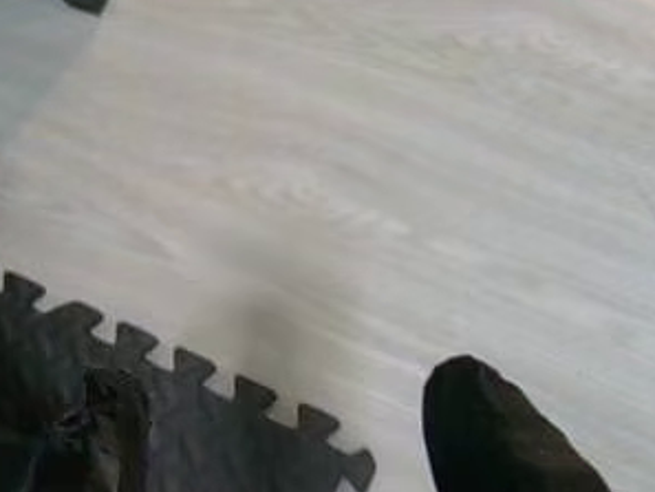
**Compute the depth of the spot at (x=424, y=170) in camera coordinates.**
72.0cm

**Guess how far the spot at (x=177, y=305) is from the lens.**
74.6cm

**What's the distance from my viewpoint to the spot at (x=437, y=215)?**
70.9cm

**Please report the distance between the lens and the spot at (x=276, y=122).**
75.8cm

**Find the distance between the spot at (x=76, y=276) and the camera.**
76.6cm

**Under 31cm from the camera, the spot at (x=479, y=36)? Reply YES or NO.**
NO

